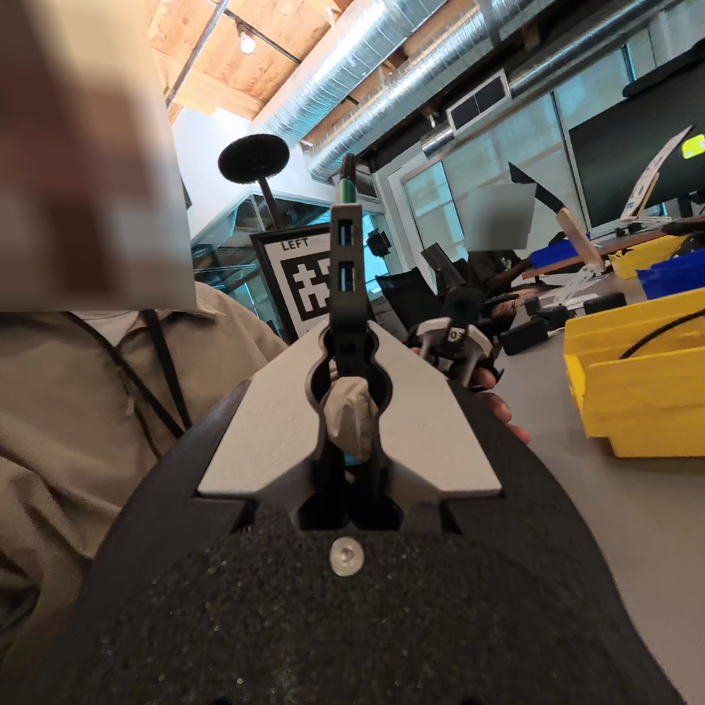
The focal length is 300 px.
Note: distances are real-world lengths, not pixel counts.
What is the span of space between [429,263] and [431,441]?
2.021 m

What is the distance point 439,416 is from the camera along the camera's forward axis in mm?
82

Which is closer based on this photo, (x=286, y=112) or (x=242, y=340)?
(x=242, y=340)

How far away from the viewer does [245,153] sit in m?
1.557

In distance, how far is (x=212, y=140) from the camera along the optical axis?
2.896 meters

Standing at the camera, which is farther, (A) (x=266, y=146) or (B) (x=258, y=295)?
(B) (x=258, y=295)

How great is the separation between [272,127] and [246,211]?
3.231 feet

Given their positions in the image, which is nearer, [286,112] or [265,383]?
[265,383]

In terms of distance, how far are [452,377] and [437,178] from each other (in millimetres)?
5545

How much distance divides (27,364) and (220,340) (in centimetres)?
19.6

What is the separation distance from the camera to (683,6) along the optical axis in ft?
9.607

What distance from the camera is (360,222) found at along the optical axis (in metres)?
0.115

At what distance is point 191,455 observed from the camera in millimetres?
71

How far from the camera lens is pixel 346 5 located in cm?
238.9

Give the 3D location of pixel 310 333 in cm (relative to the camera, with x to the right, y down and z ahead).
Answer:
(-1.7, -0.8, 12.0)

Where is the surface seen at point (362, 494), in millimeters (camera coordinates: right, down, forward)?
(11, 154, 320)

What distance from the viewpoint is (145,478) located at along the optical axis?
6.6 cm

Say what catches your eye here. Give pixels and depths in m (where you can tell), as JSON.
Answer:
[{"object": "grey table", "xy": [623, 530], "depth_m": 0.220}, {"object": "yellow bin", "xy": [629, 385], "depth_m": 0.257}, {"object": "black switch", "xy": [346, 274], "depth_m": 0.115}, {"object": "green-collared HDMI cable", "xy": [345, 187]}]
